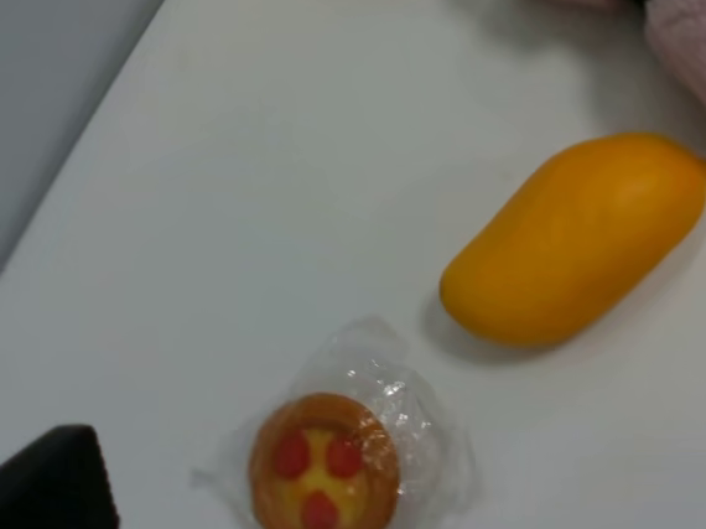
check: width of the mango at 601,213 < 1 inch?
Answer:
no
Work out how far the mango at 601,213 is from the camera's viewpoint.
Answer:
~11.9 inches
Along its longest axis, how long is the mango at 601,213?
Answer:
~4.4 inches
